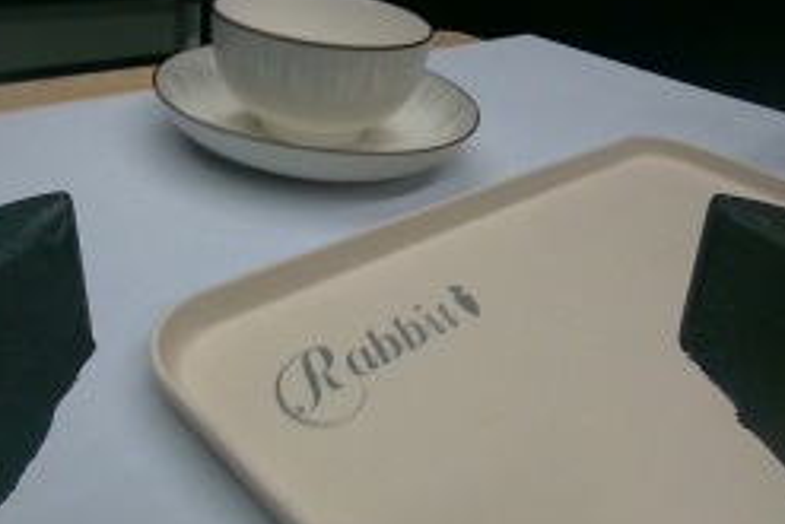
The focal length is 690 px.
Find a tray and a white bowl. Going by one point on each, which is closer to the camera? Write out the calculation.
Tray: pixel (436, 379), depth ≈ 23.2 cm
White bowl: pixel (319, 49), depth ≈ 31.2 cm
Compare the depths: 23.2 < 31.2
Closer to the camera: tray
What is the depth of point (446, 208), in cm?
31.9
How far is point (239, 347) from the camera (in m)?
0.232
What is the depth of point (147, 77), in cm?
52.6
